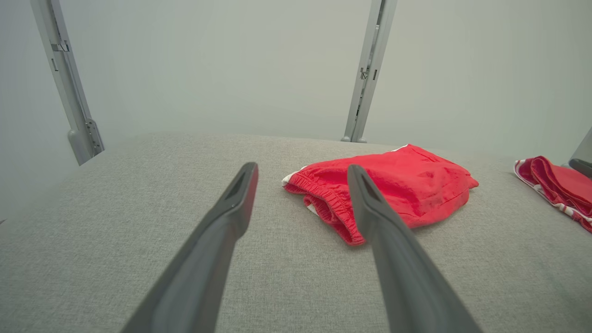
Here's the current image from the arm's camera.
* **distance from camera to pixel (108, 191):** 0.303 m
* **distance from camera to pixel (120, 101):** 0.805 m
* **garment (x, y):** (416, 185)
